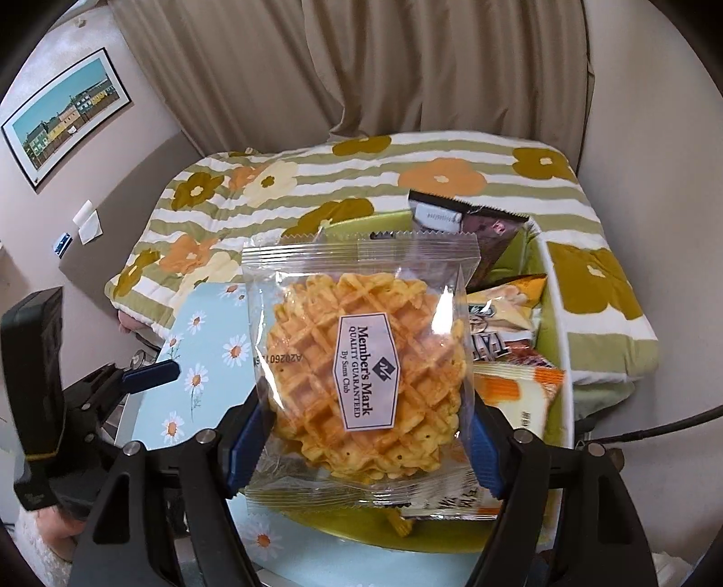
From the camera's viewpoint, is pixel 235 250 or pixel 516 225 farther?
pixel 235 250

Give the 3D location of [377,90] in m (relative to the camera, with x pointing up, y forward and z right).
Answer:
(0.944, 0.934, 0.066)

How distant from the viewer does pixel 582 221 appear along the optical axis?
20.75 inches

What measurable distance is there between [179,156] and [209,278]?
104.6 cm

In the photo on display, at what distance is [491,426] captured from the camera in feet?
0.279

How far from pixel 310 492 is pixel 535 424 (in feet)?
0.411

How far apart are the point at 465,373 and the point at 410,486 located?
0.189 ft

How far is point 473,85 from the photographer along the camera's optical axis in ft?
2.644

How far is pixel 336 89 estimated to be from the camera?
35.33 inches

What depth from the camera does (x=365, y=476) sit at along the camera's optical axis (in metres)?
0.102

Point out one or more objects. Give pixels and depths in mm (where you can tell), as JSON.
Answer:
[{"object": "box", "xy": [552, 317], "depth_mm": 182}, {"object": "clear waffle packet", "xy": [362, 362]}]

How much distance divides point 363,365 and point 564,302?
1.621 feet

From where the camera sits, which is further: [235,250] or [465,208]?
[235,250]

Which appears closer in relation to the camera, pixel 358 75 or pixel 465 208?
pixel 465 208

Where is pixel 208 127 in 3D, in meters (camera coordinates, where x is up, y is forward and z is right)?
(1.045, 1.171, -0.891)

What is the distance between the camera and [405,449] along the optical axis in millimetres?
96

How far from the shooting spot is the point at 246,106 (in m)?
1.096

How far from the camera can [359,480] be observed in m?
0.103
